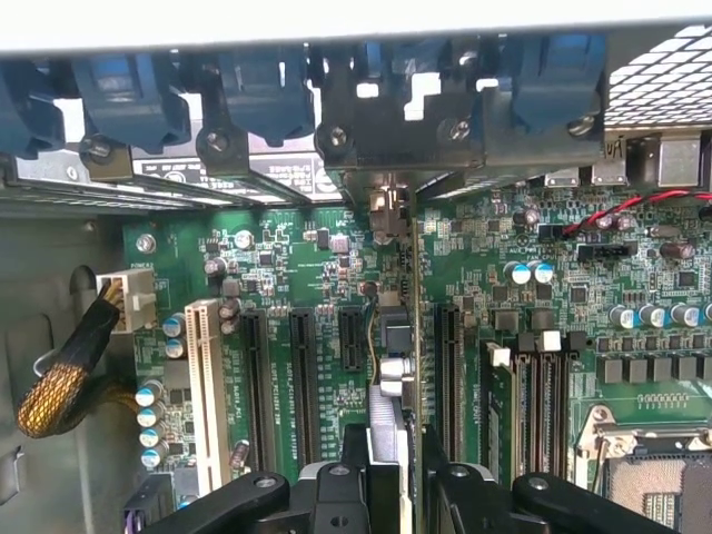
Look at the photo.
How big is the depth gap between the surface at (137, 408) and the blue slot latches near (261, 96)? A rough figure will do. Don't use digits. five inches
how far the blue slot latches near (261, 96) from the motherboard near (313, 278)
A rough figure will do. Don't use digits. five inches
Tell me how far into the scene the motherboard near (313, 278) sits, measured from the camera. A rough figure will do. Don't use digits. seven inches
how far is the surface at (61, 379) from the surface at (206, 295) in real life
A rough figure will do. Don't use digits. three inches
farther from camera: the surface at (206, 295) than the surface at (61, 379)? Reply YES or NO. YES
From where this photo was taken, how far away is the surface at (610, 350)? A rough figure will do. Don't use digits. seven inches
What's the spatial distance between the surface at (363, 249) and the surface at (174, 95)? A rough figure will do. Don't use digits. five inches
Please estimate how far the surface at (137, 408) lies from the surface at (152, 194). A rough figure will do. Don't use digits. five inches
